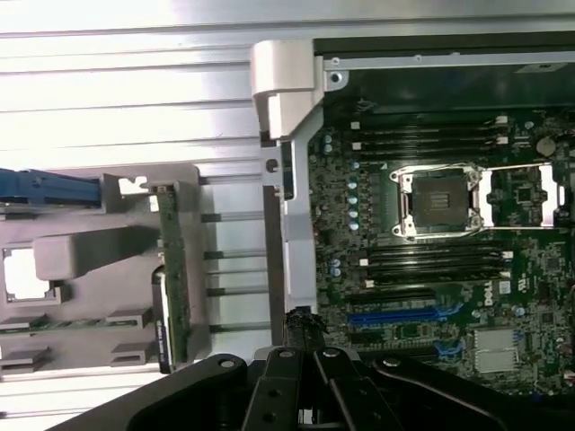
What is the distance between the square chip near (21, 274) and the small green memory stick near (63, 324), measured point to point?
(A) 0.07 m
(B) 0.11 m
A
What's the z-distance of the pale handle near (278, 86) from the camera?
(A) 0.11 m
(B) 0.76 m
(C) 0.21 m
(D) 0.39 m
C
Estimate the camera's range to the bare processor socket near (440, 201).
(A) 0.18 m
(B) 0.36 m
B
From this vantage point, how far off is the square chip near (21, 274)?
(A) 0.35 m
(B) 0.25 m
A
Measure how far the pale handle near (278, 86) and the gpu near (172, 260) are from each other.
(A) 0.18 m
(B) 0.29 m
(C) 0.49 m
A
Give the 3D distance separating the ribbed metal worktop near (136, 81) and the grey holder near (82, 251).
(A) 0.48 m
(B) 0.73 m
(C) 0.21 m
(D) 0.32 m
C
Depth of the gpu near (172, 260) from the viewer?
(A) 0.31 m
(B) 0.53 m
A
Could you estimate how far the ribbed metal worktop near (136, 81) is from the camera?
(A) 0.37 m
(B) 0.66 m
A
